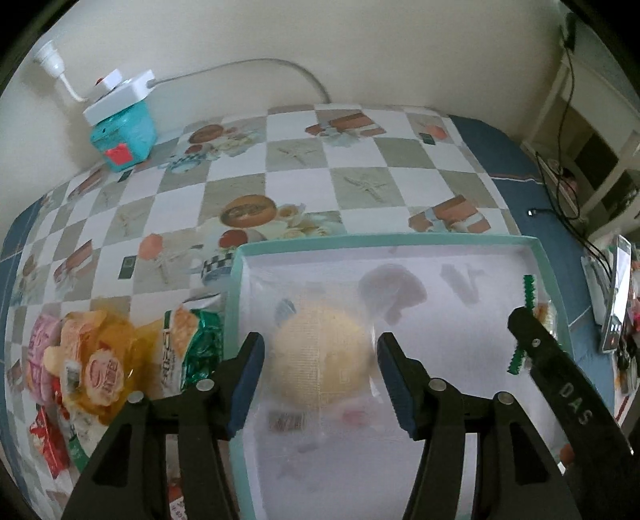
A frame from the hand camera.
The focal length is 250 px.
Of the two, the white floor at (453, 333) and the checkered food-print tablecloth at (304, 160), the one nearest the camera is the white floor.
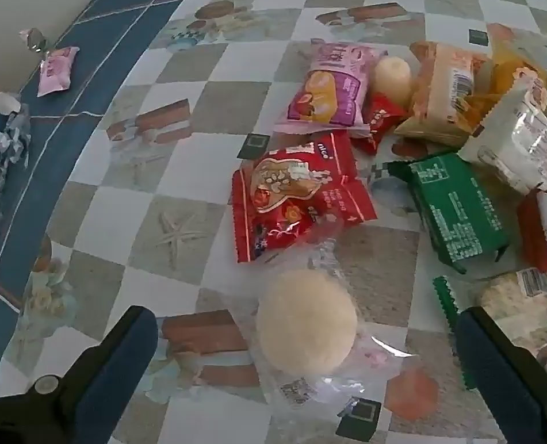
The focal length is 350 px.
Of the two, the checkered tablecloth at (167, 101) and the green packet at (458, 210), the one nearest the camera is the green packet.
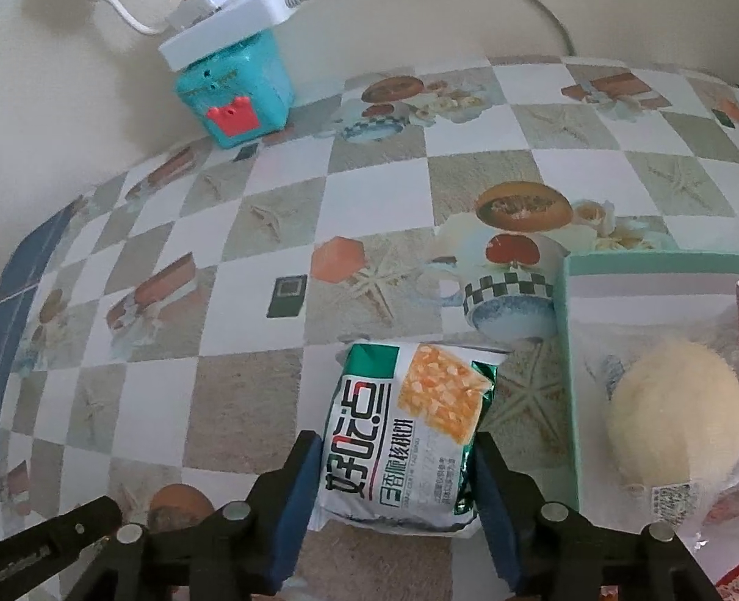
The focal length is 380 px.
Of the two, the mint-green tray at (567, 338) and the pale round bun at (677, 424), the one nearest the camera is the pale round bun.
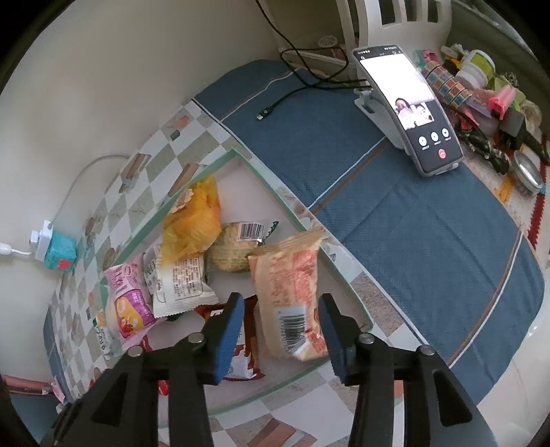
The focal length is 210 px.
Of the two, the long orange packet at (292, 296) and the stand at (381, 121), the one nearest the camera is the long orange packet.
